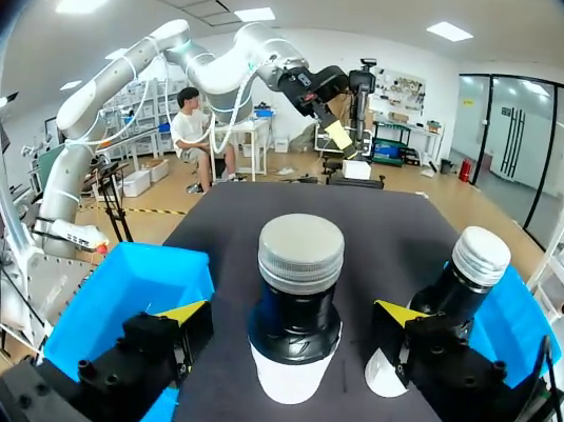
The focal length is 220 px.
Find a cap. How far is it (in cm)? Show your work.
Pixel: (300, 248)
Opposite edges: (258, 254), (343, 254)
Size in pixels = 343 − 258 = 85 px
Real size ≈ 3.7 cm
Depth = focal length × real size / size in pixels = 220 × 3.7 / 85 = 9.6 cm
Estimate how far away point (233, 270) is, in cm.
34.2
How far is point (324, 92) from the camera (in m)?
0.33
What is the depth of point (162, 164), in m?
2.63
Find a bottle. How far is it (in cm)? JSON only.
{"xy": [294, 322], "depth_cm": 10.7}
